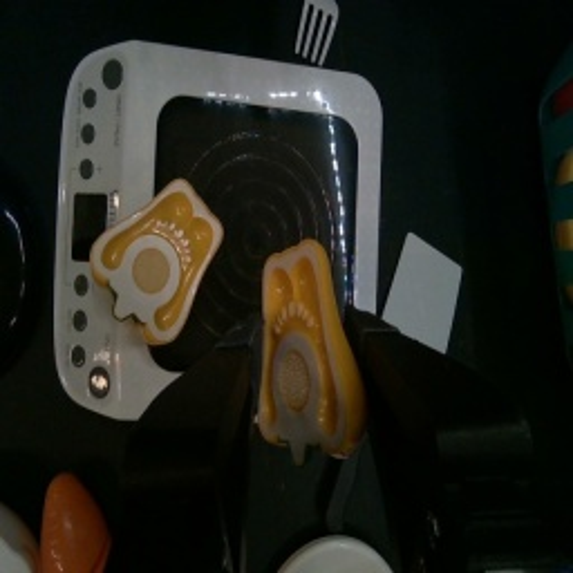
Q1. Give me the range from the camera to the spot at <381, 43>.
A1. Estimated at 24.3 centimeters.

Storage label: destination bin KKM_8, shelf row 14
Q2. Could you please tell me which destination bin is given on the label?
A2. Bin KKM_8

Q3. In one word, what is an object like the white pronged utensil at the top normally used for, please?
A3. Eating

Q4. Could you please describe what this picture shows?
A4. A dark gripper holds a yellow and whitish moulded piece above a white panel with buttons and a dark ringed surface, where a similar piece rests, with other objects around it on a dark background.

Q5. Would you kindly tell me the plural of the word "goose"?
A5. Geese

